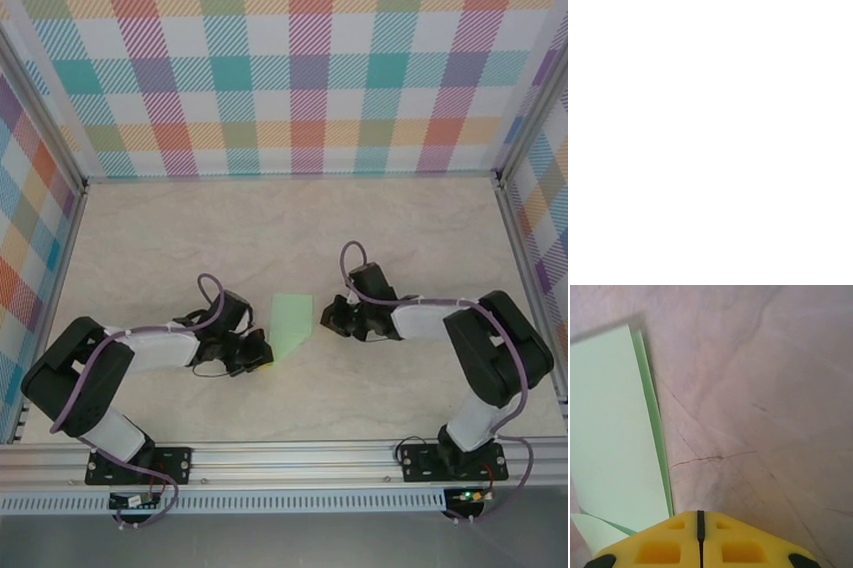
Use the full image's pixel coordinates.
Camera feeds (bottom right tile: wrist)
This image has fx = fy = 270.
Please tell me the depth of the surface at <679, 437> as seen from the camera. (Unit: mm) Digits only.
100
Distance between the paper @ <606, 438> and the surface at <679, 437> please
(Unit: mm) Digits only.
54
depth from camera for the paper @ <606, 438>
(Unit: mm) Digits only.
135
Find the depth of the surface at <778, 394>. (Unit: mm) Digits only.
73
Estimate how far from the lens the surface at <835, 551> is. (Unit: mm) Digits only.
73
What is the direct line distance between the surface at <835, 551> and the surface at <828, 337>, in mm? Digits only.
56
